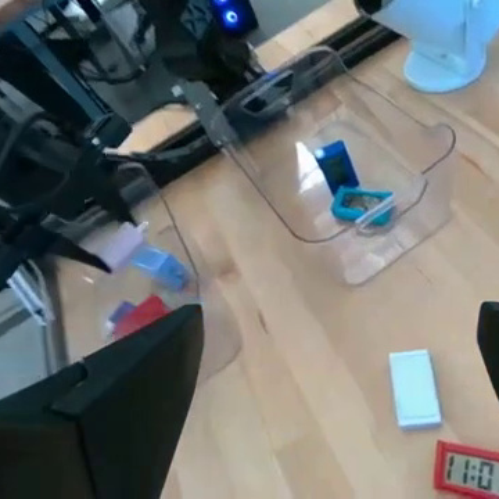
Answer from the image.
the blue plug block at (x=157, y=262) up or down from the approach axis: down
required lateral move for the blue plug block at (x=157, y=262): left
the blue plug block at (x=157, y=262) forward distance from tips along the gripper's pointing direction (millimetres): 374
